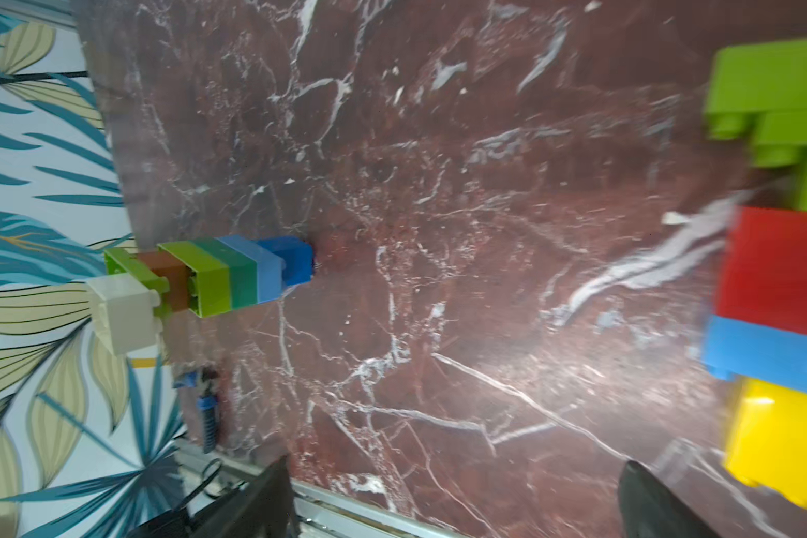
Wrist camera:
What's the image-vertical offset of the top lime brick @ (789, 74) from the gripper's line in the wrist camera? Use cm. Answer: up 9.3cm
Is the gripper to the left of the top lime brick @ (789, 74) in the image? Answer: yep
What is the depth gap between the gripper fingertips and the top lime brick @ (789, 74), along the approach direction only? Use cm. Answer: approx. 6.5cm
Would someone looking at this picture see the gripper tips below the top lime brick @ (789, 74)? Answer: yep
